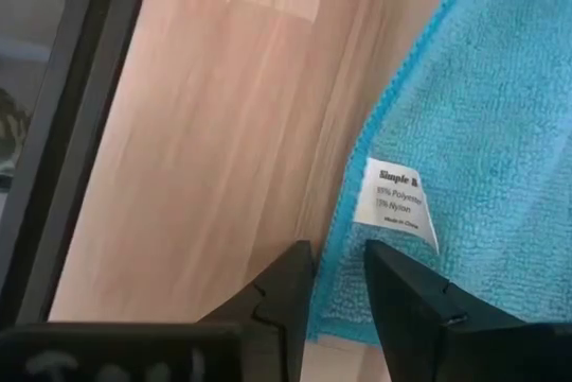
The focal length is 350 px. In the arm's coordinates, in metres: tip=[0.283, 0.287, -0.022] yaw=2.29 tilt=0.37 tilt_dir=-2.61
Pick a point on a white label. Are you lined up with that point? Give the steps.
White label: at (397, 202)
Where the gripper would land: (338, 252)
Offset right in the image ≈ 0.014 m
Offset up in the image ≈ 0.016 m
Image right, in the arm's axes = (cos(yaw), sin(yaw)) = (cos(2.29), sin(2.29)) = (-0.659, 0.752)
Image up, in the arm's axes = (-sin(yaw), cos(yaw)) = (-0.752, -0.659)
Move = offset right * image right + offset up * image up = 0.014 * (-0.659, 0.752) + 0.016 * (-0.752, -0.659) = (-0.021, 0.000) m
Target = tip + move = (0.283, 0.287) + (-0.021, 0.000) = (0.262, 0.287) m
Length of the move = sqrt((-0.021)^2 + 0.000^2) = 0.021 m
Lined up (within 0.02 m)? 0.021 >= 0.02, so no
